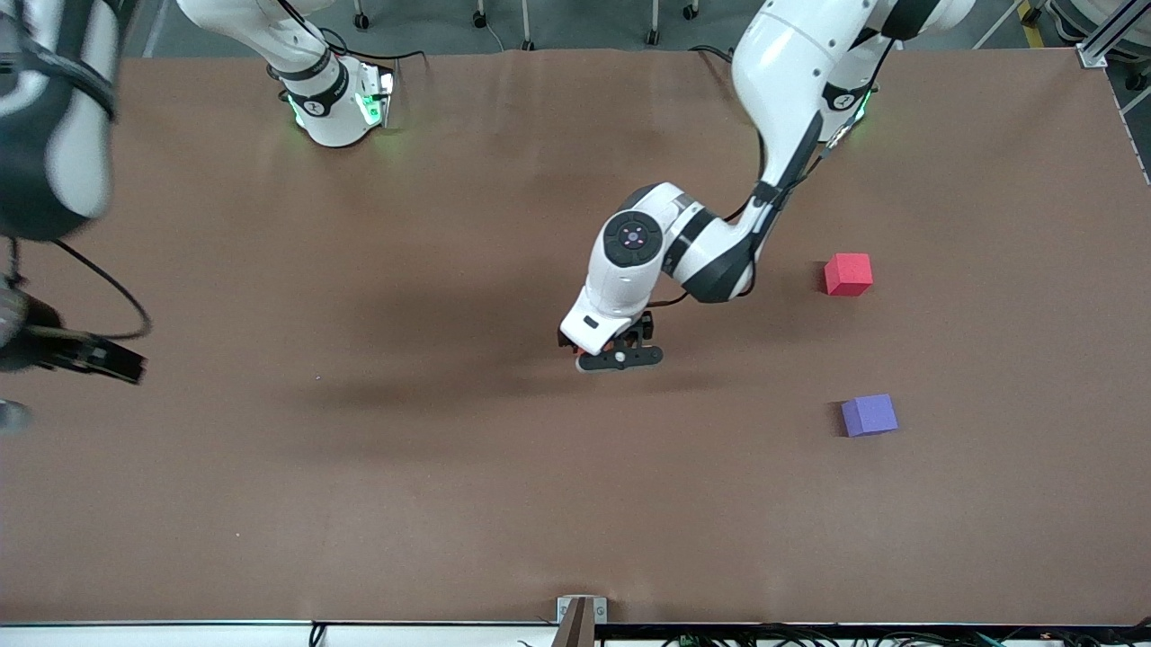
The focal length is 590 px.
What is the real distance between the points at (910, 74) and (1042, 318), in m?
0.609
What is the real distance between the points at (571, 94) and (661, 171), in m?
0.275
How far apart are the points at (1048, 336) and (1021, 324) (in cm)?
4.9
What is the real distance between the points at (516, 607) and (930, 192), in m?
1.141
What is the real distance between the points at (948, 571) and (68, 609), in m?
1.446
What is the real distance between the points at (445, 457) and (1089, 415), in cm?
114.9
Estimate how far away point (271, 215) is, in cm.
123.7
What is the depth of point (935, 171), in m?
1.250
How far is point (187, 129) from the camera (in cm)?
131.6
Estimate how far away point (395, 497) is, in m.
1.034
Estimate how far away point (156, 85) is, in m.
1.356
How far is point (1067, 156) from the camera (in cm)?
126.1
